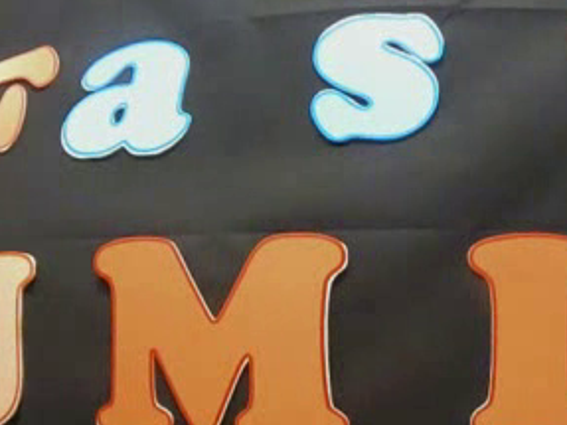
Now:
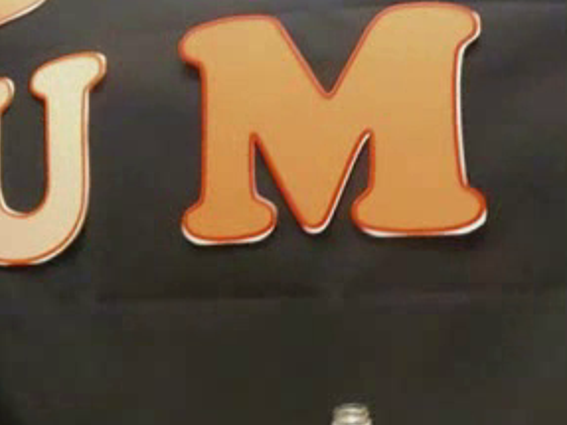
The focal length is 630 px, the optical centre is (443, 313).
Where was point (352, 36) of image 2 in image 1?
[237, 263]
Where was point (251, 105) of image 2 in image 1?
[151, 323]
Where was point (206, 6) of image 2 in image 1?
[119, 217]
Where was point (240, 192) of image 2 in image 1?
[142, 399]
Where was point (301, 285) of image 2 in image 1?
out of view
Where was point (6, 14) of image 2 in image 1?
out of view
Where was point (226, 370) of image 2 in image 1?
out of view
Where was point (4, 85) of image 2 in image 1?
out of view
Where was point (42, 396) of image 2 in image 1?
out of view
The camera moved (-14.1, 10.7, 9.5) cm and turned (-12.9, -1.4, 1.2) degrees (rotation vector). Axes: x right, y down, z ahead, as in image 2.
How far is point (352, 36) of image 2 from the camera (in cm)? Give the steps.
Match in image 1: (237, 263)
Lens distortion: too large to triangulate
Estimated depth ≈ 63.8 cm
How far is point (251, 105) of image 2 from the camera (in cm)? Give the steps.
Match in image 1: (151, 323)
Lens distortion: too large to triangulate
Estimated depth ≈ 64.7 cm
